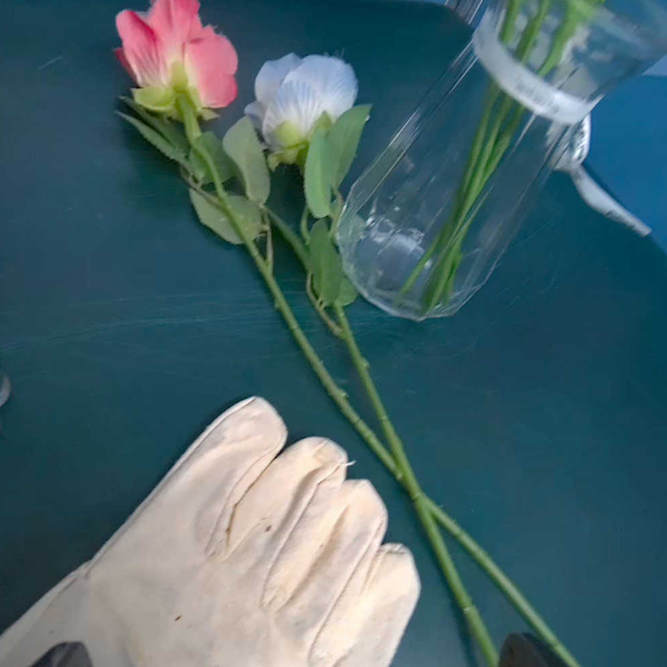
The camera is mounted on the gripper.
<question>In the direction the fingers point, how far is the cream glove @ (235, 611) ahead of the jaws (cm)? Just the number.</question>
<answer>7</answer>
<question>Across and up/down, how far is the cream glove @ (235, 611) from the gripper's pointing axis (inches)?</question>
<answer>1 to the left; 3 down</answer>
